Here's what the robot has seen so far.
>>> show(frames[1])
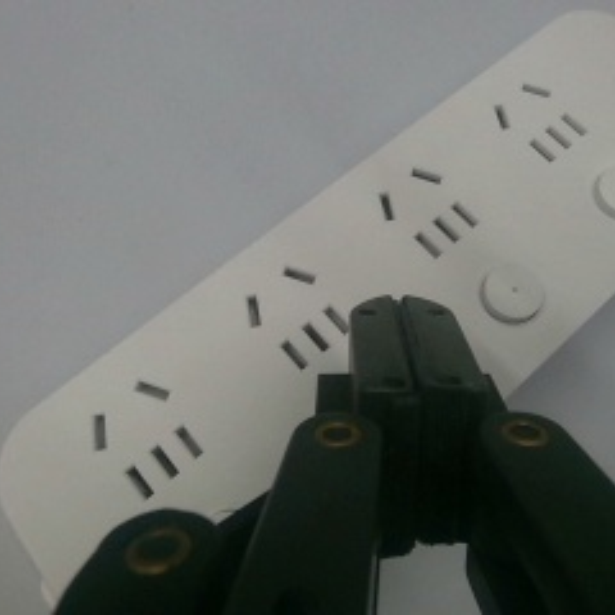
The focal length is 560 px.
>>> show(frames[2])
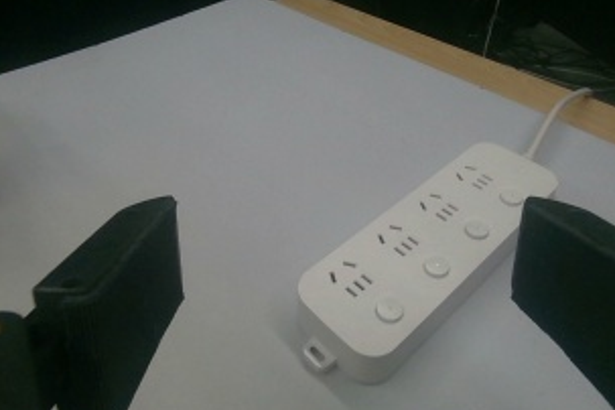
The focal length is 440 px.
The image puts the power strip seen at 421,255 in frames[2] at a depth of 0.262m.
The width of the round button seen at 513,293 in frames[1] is 0.015m.
